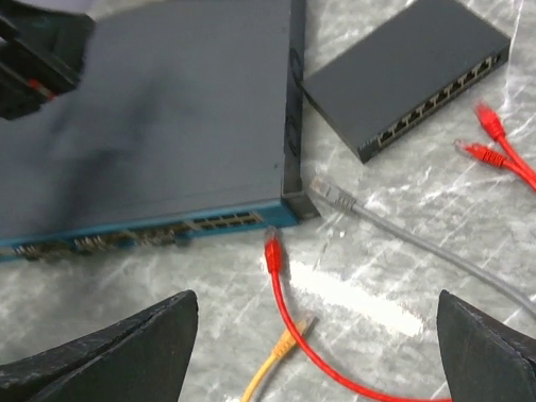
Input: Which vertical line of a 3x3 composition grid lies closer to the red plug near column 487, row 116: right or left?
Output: Right
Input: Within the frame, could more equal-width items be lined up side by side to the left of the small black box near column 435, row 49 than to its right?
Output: Yes
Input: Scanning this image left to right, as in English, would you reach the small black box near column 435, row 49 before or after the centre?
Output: After
